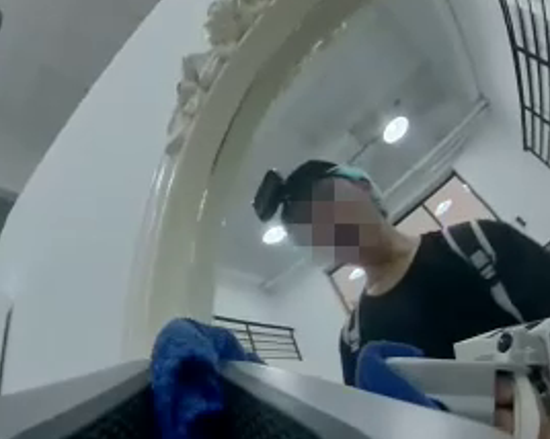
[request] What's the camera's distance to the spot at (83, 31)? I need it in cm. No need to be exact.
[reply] 279 centimeters.
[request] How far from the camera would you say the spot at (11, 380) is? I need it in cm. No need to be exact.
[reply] 64 centimeters.
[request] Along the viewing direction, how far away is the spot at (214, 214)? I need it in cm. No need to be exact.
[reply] 28 centimeters.
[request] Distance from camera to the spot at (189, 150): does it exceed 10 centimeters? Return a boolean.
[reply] True
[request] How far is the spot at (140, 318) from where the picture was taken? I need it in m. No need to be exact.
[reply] 0.22 meters.
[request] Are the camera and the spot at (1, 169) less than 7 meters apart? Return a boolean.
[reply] True
